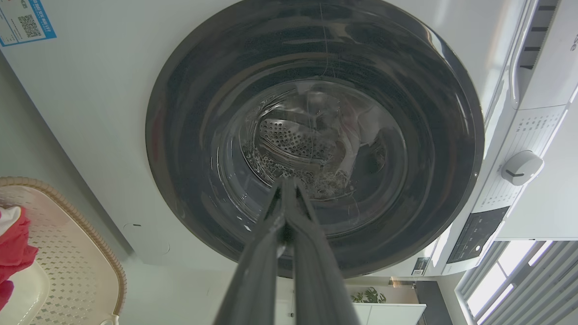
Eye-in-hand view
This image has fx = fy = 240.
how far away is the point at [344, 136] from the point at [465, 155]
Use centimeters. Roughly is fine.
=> 15
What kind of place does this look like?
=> It looks like an indoor laundry area in a home.
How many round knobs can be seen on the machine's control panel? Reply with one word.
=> One
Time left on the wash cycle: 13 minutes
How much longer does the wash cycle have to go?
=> 13 minutes
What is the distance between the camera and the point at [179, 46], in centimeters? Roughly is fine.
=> 25
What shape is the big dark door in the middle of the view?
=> The door is round.
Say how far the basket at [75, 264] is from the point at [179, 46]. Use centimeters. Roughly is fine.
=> 39
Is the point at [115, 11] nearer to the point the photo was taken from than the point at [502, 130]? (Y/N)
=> Y
